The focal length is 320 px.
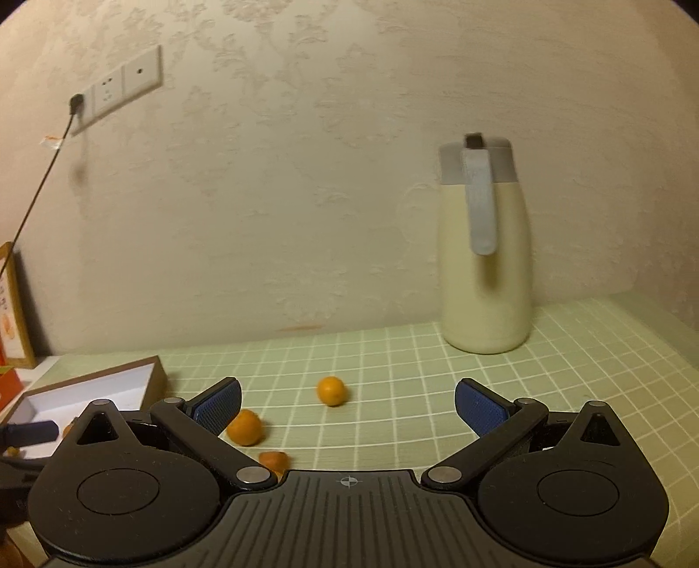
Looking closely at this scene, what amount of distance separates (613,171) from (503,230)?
0.352 metres

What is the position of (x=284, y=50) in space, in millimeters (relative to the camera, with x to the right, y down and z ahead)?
(-100, -386, 387)

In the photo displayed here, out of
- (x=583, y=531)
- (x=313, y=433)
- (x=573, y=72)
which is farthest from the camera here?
(x=573, y=72)

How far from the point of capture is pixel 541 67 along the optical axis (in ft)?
1.188

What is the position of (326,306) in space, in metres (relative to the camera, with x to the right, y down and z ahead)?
(-0.037, 0.009, 0.535)

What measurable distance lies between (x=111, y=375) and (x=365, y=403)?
40.5 centimetres

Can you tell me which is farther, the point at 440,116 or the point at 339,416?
the point at 440,116

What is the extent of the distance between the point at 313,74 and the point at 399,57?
133 mm

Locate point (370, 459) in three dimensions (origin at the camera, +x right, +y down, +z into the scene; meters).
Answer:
(0.020, 0.144, 0.273)

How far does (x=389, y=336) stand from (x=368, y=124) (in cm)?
31.8

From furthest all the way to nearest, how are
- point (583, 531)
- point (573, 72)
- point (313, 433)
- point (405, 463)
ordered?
point (573, 72) > point (313, 433) > point (405, 463) > point (583, 531)

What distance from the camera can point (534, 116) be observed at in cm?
39.8

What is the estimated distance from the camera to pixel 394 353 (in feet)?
1.438

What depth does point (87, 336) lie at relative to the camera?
594 mm

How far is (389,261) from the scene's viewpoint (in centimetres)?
50.2

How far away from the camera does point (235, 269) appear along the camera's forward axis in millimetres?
521

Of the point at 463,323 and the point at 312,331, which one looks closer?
the point at 463,323

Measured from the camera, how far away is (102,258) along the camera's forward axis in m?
0.524

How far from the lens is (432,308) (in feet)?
1.713

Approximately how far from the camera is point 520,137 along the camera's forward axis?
413mm

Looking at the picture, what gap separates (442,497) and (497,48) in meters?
0.580

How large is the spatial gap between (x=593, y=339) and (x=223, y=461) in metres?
0.478

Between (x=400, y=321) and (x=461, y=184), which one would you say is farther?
(x=400, y=321)
